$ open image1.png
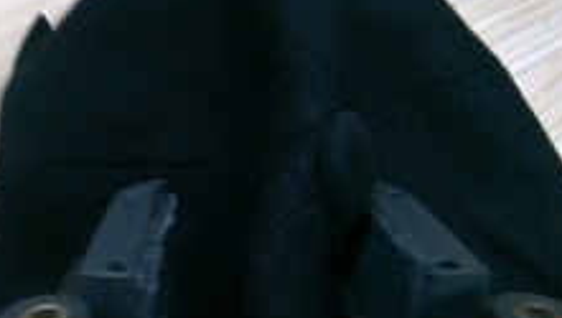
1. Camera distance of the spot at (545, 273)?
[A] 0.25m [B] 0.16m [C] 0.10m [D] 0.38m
[B] 0.16m
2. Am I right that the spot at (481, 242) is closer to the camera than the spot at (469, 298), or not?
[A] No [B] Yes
[A] No
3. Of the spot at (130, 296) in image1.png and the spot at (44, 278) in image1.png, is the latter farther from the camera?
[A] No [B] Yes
[B] Yes
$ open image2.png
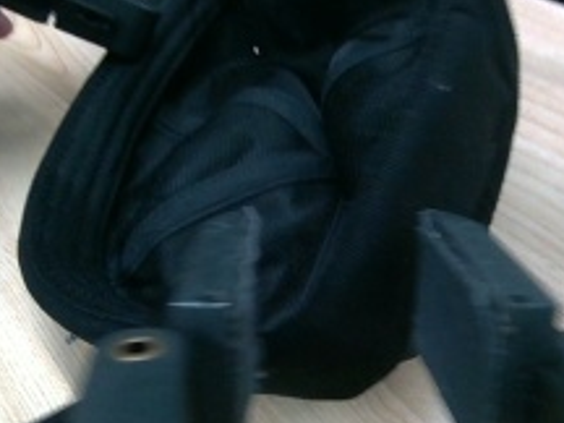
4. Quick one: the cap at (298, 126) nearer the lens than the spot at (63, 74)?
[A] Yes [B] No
[A] Yes
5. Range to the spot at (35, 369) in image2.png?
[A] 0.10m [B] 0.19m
[B] 0.19m
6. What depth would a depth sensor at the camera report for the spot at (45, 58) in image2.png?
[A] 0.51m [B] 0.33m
[B] 0.33m
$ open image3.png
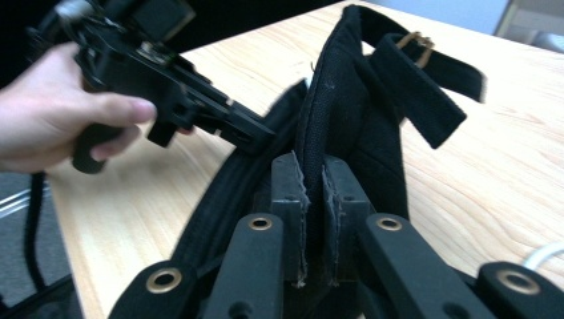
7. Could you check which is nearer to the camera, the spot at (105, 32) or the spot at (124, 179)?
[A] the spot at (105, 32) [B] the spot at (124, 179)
[A] the spot at (105, 32)
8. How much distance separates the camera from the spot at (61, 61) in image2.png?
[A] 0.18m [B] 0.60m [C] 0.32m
[C] 0.32m
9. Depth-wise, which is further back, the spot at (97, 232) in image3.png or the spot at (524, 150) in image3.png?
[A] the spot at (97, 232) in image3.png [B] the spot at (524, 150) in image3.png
[B] the spot at (524, 150) in image3.png
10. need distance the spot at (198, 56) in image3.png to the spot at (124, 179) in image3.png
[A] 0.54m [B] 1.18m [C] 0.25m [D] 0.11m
[C] 0.25m
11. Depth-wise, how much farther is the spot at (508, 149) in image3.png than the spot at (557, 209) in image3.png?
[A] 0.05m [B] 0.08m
[A] 0.05m
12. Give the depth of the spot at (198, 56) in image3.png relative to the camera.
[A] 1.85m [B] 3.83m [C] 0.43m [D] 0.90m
[C] 0.43m
